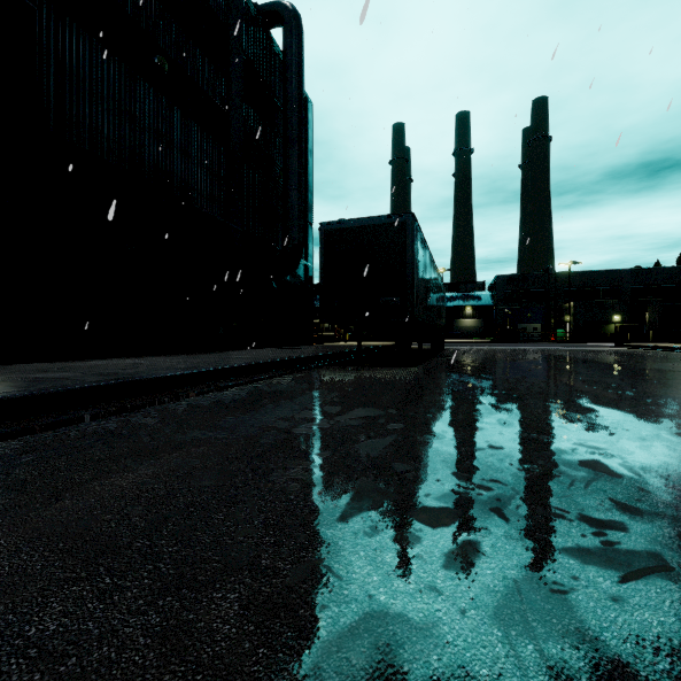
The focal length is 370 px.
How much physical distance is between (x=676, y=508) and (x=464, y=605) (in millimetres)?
1390

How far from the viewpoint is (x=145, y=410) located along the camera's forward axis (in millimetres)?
3992

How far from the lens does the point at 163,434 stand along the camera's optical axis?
9.90ft

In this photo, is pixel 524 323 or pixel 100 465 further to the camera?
pixel 524 323

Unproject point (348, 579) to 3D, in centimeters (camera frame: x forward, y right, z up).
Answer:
(124, 2, -80)

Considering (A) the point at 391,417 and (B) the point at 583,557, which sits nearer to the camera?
(B) the point at 583,557

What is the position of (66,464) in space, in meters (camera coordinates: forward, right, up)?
(2.30, -1.75, -0.79)

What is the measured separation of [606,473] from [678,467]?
1.71ft

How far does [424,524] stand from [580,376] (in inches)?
300

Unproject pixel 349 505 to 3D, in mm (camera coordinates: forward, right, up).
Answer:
(1778, 41, -796)

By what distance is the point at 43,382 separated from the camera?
4244 mm

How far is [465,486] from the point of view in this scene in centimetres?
203

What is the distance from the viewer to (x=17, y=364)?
276 inches

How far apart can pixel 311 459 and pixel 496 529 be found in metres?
1.20

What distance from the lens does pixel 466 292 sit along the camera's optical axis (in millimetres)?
68087

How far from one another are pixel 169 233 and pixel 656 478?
1235cm

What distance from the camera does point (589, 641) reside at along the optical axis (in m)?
1.01

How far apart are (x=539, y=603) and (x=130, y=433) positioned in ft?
9.97

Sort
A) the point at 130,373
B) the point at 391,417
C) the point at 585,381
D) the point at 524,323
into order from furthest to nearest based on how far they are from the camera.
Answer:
1. the point at 524,323
2. the point at 585,381
3. the point at 130,373
4. the point at 391,417

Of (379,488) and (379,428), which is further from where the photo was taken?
(379,428)

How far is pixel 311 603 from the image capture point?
44.4 inches

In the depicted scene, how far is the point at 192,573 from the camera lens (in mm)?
1257

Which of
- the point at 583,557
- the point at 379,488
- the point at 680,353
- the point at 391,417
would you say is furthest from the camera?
the point at 680,353
